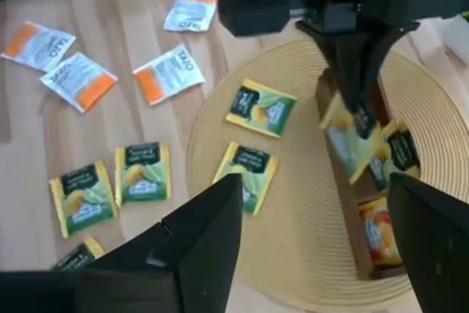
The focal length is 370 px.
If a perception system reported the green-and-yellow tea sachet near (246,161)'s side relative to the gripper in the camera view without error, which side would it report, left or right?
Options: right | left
left
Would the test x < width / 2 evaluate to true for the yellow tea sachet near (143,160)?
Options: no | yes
yes
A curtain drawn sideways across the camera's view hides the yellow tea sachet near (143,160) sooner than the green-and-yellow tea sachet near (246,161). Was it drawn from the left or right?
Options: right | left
left
